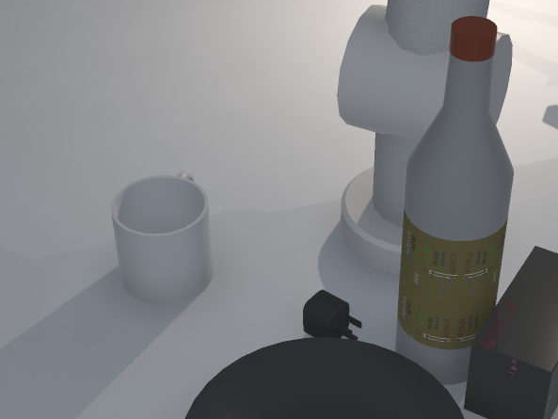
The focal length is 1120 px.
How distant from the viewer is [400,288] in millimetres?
869

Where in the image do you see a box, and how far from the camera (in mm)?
[534, 341], 820 mm

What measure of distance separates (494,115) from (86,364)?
1.305ft

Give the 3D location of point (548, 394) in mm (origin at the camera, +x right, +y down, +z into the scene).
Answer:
(195, 134, 809)

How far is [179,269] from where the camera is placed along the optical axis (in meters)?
0.945

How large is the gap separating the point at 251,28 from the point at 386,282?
46.6 cm

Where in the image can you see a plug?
(327,316)

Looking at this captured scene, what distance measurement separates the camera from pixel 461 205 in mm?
774

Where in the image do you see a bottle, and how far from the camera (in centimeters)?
[454,215], 78.0 centimeters

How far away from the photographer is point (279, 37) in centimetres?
131.6

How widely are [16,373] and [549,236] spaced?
488 millimetres

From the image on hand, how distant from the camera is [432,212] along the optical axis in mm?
787

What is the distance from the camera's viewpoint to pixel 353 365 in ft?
2.907

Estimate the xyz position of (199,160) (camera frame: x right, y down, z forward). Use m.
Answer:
(-0.081, -0.049, 1.129)

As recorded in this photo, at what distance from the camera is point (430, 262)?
0.814 m

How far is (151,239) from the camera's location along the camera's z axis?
920 mm

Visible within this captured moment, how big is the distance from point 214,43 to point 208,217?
40.9cm
